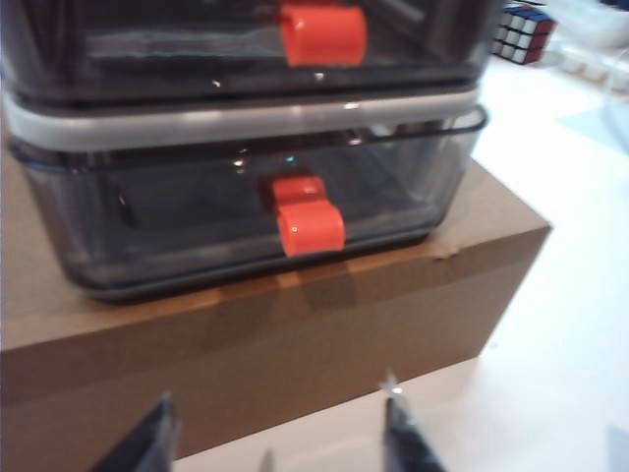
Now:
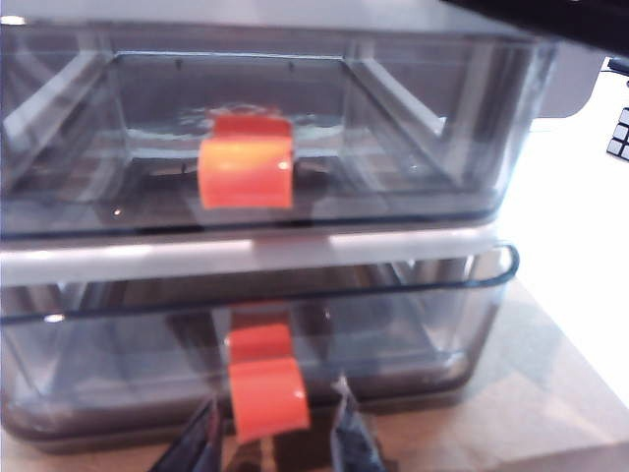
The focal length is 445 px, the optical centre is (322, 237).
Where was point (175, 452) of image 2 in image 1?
on the gripper
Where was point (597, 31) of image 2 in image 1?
moved
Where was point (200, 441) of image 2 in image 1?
on the gripper
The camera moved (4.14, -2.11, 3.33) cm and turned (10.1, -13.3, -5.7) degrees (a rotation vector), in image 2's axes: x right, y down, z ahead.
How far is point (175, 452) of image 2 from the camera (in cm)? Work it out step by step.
In image 1: it moves with the camera, so can't triangulate
Depth ≈ 7.8 cm
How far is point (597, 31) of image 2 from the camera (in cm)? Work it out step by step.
In image 1: it moved, so can't triangulate
Depth ≈ 6.9 cm
